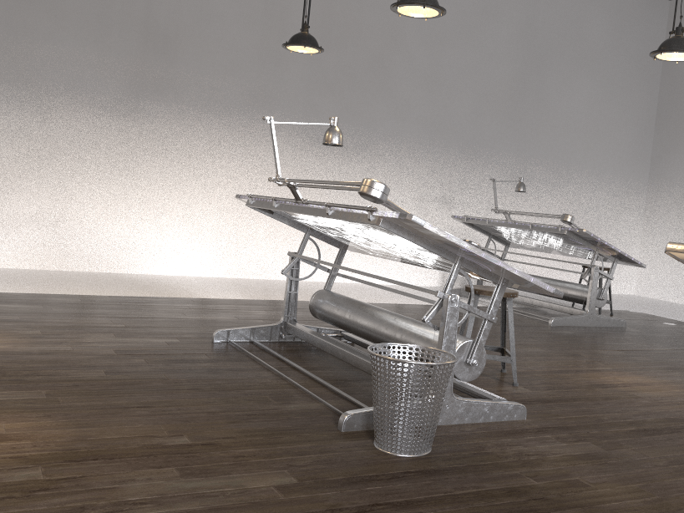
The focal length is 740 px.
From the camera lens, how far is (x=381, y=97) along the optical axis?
340 inches

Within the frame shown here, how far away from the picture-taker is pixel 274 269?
8.28 meters

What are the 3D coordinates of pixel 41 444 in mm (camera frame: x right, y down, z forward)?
(-1026, 642, 2567)

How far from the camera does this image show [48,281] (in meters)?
6.47

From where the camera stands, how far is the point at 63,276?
688 cm

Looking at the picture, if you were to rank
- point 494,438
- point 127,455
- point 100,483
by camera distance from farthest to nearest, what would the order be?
point 494,438
point 127,455
point 100,483

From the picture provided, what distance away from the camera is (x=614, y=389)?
4.31 m

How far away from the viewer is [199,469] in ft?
8.15

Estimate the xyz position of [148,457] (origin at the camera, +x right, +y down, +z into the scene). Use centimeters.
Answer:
(-66, 68, 255)

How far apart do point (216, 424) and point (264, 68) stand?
5.69 meters

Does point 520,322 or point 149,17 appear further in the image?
point 149,17

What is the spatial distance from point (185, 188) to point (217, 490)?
5.72 meters

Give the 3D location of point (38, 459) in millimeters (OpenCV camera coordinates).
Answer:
(-979, 657, 2432)

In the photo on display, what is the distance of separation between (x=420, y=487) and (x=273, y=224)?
5.91 m

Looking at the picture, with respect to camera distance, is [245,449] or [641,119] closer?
[245,449]

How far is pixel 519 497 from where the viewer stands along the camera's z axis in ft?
8.17

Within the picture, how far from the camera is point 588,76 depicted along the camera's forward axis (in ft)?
33.1

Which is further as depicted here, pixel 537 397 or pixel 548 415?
pixel 537 397

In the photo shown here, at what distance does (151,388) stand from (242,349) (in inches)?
39.6

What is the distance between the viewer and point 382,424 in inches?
111

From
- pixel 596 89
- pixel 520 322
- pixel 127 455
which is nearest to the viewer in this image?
pixel 127 455

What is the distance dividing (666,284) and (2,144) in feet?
28.5

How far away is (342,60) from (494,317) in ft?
18.5
